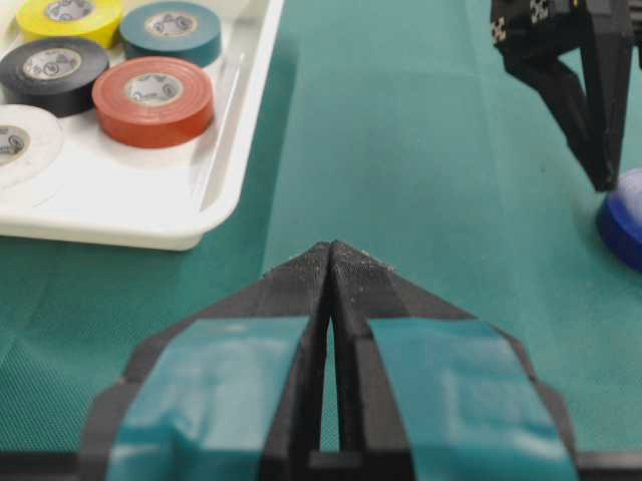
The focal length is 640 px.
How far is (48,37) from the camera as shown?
378mm

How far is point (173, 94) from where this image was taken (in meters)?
0.350

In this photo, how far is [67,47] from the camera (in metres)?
0.372

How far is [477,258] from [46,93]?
0.243 m

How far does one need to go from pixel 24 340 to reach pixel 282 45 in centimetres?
25.9

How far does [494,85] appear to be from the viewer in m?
0.414

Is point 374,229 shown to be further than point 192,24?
No

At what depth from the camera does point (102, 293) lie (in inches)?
11.08

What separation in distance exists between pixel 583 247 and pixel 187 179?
20.5cm

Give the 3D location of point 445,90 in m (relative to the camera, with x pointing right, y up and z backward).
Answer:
(0.087, 0.093, -0.405)

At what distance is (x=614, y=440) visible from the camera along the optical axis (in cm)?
25.0

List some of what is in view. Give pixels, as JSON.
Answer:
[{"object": "case", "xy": [120, 215]}]

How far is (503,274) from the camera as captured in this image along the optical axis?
0.304 metres

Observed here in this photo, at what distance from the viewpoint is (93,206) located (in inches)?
12.45

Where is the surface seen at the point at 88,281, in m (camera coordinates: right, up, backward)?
(-0.099, -0.020, -0.286)

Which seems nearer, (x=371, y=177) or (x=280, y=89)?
(x=371, y=177)

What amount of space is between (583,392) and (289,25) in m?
0.310

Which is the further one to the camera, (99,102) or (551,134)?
(551,134)
